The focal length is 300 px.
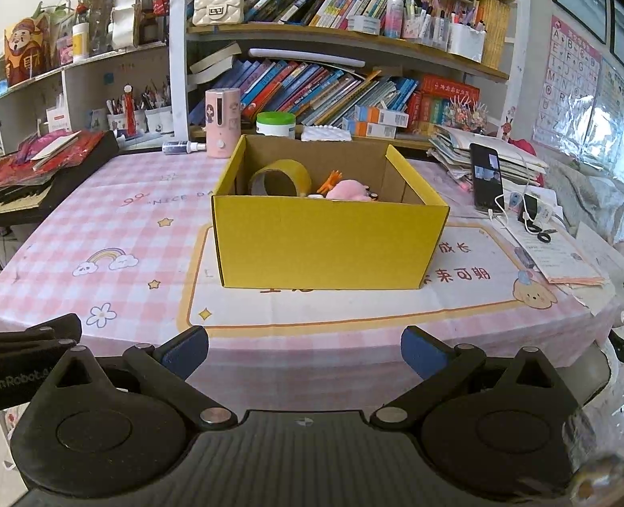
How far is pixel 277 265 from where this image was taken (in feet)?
1.06

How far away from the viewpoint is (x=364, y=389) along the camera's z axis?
13.31 inches

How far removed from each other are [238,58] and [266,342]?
0.75 metres

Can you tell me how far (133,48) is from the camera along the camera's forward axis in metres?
0.56

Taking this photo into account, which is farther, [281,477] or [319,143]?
[319,143]

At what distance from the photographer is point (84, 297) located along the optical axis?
0.963ft

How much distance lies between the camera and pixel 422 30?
1.886 feet

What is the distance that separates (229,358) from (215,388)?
65mm

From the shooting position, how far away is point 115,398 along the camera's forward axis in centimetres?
5.2

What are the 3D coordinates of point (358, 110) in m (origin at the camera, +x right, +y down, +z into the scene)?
(0.129, -0.393, 0.753)

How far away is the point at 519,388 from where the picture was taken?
57mm

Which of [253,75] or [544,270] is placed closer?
[544,270]

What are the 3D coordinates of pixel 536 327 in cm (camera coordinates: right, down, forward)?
(32.0, 10.4, 32.9)

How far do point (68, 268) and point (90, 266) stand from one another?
0.04 m

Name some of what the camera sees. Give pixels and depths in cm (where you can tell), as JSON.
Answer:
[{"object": "pink plush chick", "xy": [350, 190], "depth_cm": 41.5}, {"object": "white quilted pouch", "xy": [328, 133]}, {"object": "green-lidded tub", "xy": [276, 125], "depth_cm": 63.1}, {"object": "phone", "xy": [486, 175], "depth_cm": 56.7}, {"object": "pink checked tablecloth", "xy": [114, 231], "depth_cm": 40.7}, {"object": "pink dispenser", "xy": [222, 123], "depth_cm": 61.6}]

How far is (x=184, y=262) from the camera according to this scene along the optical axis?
0.37 m

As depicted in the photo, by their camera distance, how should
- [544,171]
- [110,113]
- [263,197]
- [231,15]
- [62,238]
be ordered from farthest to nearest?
[110,113] → [544,171] → [231,15] → [62,238] → [263,197]

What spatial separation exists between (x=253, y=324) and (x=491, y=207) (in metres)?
0.54
